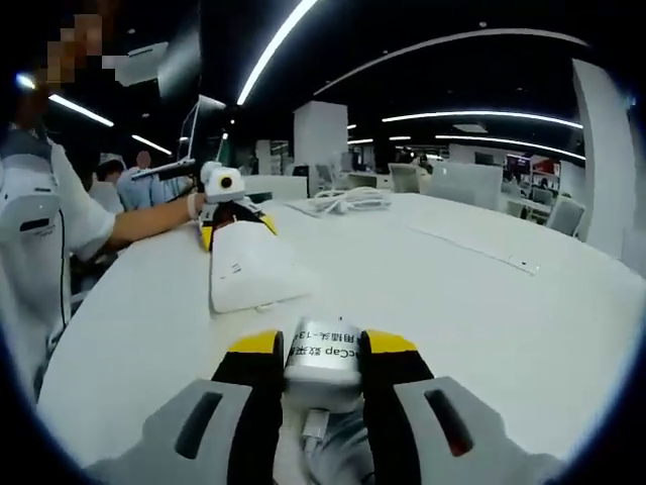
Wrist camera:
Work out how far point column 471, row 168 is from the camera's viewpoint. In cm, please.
87.2 cm
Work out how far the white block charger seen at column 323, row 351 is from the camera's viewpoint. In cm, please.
9.1 cm
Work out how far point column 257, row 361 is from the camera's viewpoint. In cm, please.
7.5 cm
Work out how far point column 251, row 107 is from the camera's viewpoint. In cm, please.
455.5 cm
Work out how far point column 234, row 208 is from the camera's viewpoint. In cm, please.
39.8 cm
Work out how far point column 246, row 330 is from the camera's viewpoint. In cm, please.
15.0 cm
